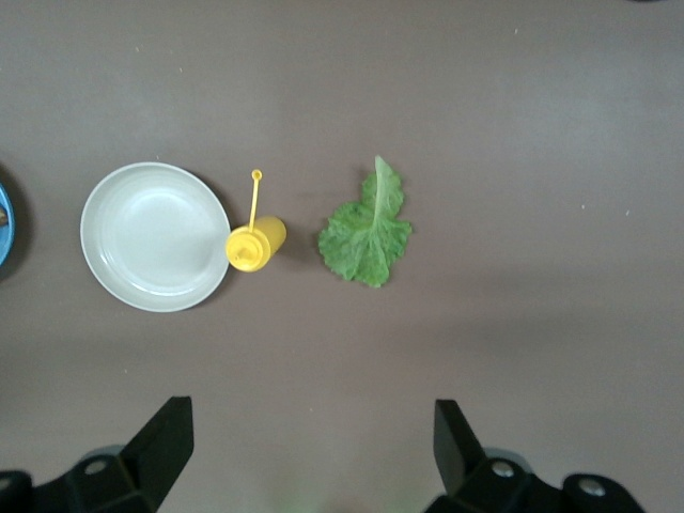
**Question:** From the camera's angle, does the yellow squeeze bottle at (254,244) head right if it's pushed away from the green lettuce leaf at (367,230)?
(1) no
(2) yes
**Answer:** (1) no

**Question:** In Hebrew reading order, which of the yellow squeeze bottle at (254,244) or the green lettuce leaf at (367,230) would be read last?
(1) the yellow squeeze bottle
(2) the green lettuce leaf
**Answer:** (1) the yellow squeeze bottle

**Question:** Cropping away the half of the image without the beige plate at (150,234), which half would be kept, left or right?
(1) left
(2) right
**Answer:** (1) left

